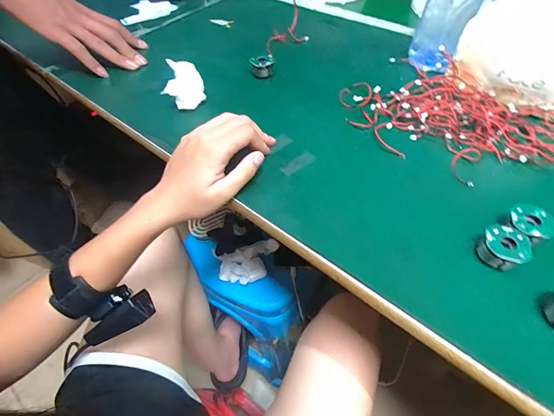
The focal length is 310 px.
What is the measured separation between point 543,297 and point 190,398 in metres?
0.41

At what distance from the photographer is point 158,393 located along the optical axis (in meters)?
0.39

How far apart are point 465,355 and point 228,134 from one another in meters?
0.26

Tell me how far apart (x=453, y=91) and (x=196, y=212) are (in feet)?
1.06

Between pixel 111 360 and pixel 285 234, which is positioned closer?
pixel 285 234

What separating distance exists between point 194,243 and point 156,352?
0.26 meters

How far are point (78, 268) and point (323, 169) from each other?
0.26 m

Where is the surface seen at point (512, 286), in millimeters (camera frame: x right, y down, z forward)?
(193, 64, 257)

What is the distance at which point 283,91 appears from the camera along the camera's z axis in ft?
1.36

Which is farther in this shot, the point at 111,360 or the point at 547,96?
the point at 111,360

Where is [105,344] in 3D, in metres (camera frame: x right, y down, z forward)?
(-0.210, 0.166, 0.385)

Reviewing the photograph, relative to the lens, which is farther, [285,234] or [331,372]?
[331,372]

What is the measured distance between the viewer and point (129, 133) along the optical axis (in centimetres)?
38.8

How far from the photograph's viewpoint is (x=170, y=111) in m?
0.40

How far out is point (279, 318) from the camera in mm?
604

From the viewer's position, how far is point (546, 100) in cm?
33.9

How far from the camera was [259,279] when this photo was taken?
1.954 feet

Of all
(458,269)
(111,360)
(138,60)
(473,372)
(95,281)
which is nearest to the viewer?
(473,372)

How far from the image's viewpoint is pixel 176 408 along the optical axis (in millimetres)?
407

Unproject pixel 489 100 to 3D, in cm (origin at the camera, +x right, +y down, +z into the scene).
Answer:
(24.4, -12.3, 36.0)

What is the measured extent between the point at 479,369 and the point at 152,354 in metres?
0.37

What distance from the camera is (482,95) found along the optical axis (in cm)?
36.6

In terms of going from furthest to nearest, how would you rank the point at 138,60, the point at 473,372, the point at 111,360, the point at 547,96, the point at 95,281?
the point at 138,60 → the point at 111,360 → the point at 547,96 → the point at 95,281 → the point at 473,372
